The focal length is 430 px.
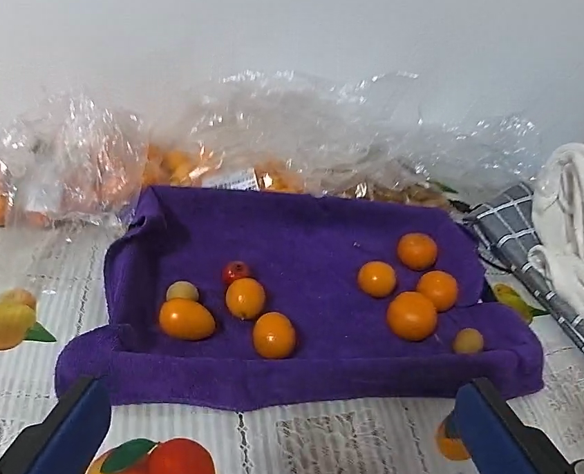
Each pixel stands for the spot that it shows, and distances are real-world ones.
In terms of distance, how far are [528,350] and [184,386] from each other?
0.903 ft

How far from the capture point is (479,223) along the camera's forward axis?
18.83 inches

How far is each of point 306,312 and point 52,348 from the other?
210mm

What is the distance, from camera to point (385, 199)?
48.1 centimetres

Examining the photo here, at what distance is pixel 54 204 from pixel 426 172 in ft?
1.25

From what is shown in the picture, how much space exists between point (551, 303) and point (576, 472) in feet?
1.32

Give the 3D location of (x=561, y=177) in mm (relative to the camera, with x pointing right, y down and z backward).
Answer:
(350, -81, -472)

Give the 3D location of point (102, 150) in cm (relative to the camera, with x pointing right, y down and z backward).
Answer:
(-18.9, -8.9, -39.2)

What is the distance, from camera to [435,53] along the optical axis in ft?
1.59

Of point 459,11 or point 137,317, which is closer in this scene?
point 137,317

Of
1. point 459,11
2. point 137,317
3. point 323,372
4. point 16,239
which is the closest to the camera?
point 323,372

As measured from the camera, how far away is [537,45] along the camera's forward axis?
48.7 centimetres

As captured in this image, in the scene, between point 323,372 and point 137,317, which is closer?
point 323,372

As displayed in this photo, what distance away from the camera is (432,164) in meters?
0.44

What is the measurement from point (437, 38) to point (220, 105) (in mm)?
281

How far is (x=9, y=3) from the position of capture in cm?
35.0

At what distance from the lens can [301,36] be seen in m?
0.45

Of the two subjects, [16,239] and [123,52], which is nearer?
[16,239]

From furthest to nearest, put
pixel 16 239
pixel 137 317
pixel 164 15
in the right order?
pixel 164 15
pixel 16 239
pixel 137 317

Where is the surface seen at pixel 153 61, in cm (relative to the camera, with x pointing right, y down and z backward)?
(-15.5, -20.1, -43.7)

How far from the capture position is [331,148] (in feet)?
1.53

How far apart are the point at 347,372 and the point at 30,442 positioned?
9.28 inches

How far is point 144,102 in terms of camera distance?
46.0cm
